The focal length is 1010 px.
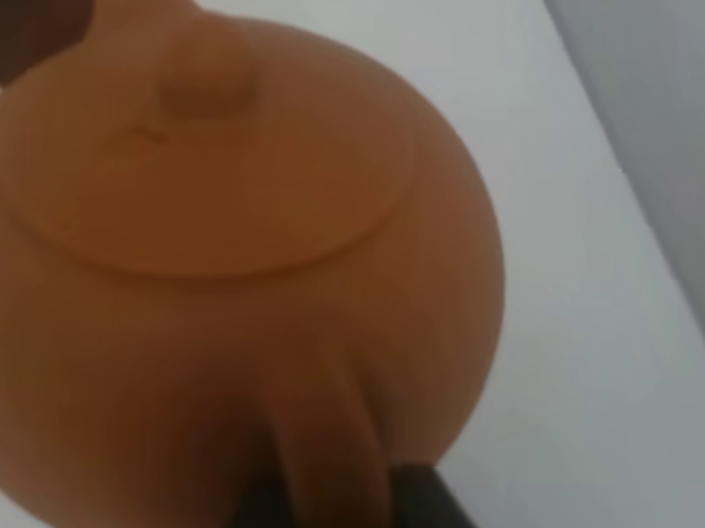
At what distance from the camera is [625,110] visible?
38.8 cm

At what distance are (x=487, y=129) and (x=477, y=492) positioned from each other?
0.116 meters

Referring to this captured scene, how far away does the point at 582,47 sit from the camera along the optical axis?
388 millimetres

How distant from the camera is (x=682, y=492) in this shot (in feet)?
1.127

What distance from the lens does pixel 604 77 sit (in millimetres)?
388

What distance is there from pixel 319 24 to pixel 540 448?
0.144 m

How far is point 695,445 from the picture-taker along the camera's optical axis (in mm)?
353

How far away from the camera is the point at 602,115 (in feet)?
1.247

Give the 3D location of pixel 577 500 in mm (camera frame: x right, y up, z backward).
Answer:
(68, -72, -316)

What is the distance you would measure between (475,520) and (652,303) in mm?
112

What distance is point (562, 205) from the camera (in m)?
0.345

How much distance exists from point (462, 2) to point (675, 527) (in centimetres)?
18.5

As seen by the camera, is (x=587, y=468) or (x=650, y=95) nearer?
(x=587, y=468)

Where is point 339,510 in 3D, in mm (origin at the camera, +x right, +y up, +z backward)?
(-1, -23, -97)

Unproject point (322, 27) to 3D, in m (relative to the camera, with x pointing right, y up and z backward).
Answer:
(-0.009, 0.071, -0.302)

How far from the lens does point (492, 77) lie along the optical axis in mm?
340

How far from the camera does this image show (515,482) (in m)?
0.303

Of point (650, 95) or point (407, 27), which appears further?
point (650, 95)

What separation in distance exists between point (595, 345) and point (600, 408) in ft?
0.068

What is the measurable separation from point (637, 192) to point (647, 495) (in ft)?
0.401
